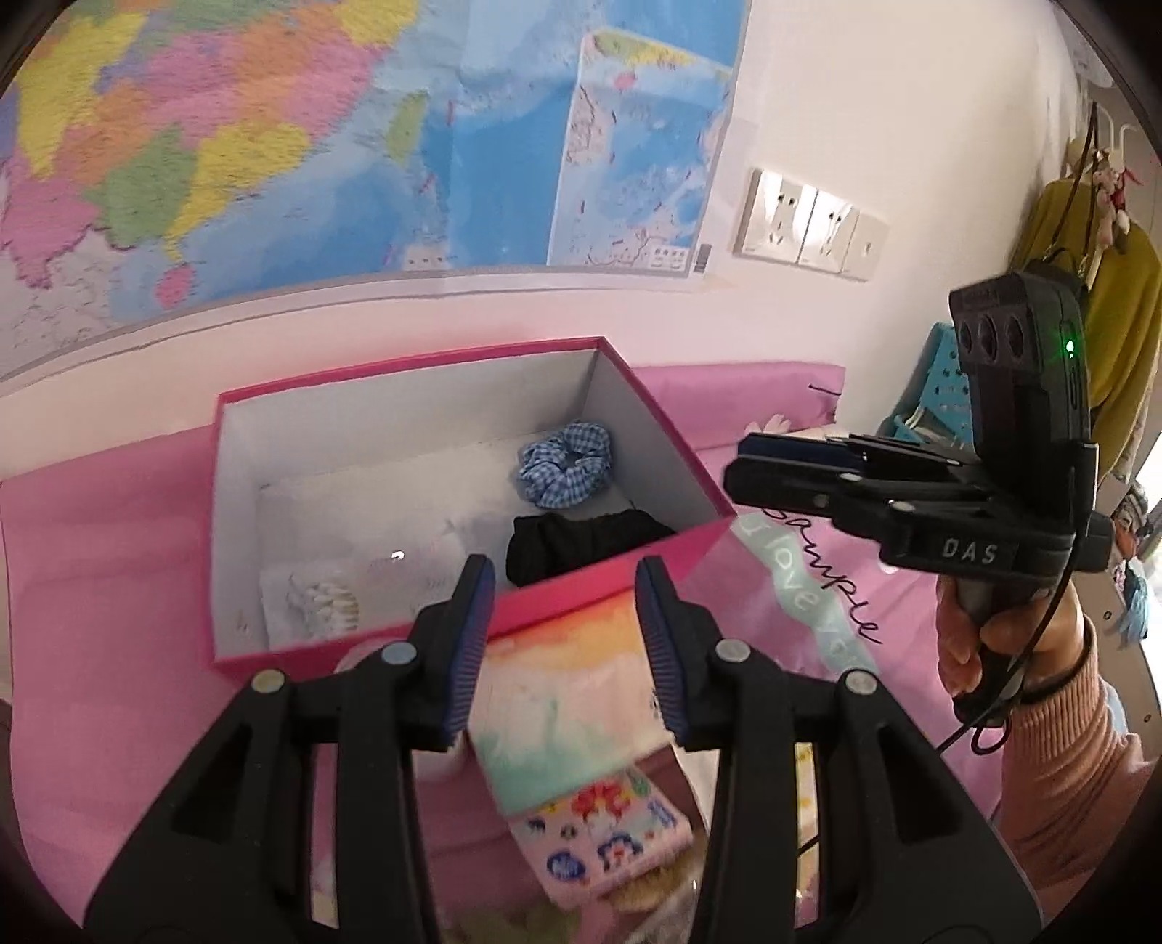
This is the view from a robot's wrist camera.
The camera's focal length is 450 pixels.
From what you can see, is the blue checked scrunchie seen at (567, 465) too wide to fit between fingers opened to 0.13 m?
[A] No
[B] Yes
A
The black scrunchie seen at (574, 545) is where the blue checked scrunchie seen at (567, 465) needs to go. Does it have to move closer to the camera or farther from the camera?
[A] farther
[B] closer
B
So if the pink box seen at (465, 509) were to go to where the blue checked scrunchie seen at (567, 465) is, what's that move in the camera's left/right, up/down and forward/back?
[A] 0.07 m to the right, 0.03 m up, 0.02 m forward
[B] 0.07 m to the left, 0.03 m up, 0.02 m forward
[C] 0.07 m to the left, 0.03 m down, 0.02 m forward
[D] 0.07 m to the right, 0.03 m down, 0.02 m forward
A
